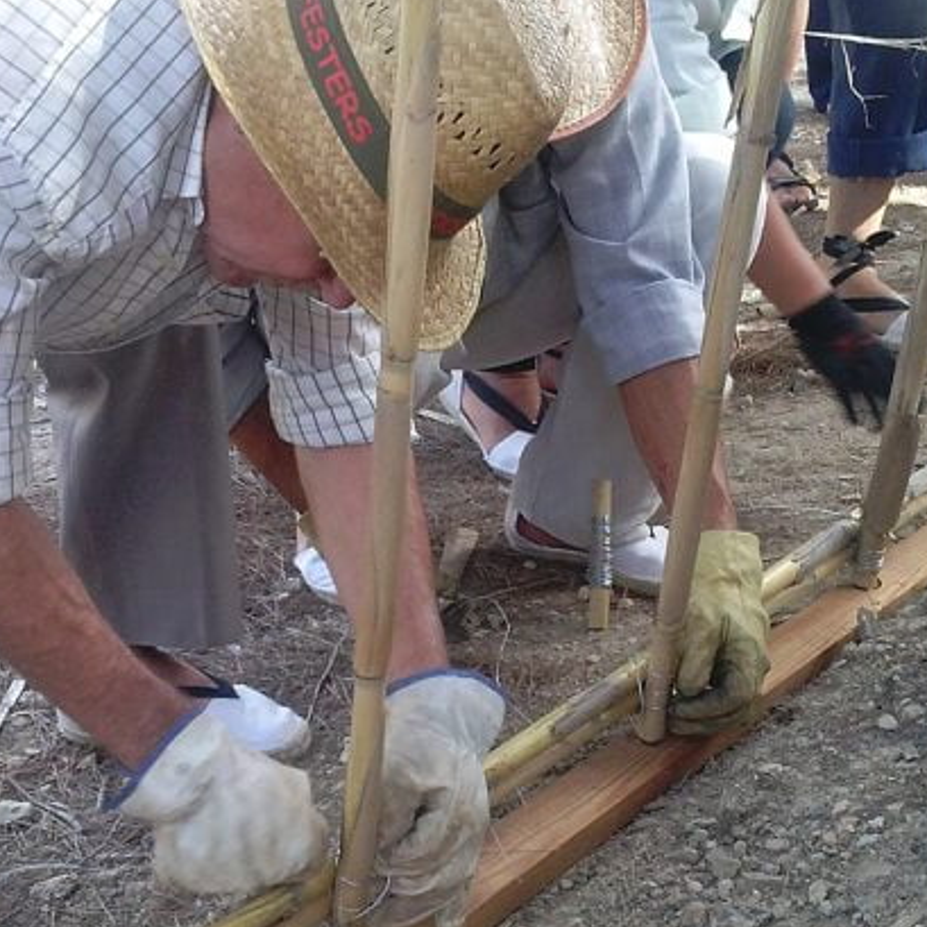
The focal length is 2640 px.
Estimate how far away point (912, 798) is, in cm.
225.1
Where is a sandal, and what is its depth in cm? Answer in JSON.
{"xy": [882, 302], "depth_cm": 294.1}
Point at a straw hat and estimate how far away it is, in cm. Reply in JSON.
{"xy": [343, 82], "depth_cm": 179.6}
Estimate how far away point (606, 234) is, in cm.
238.9
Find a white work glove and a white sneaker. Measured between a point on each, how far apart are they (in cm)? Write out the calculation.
White work glove: pixel (434, 794), depth ≈ 201.2 cm
White sneaker: pixel (232, 717), depth ≈ 249.5 cm
Offset across the image ≈ 19.3 cm
Depth offset = 249.5 - 201.2 = 48.3 cm
Straight-line distance = √(offset across the image² + depth offset²) = √(19.3² + 48.3²) = 52.0 cm
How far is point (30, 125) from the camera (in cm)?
185.8
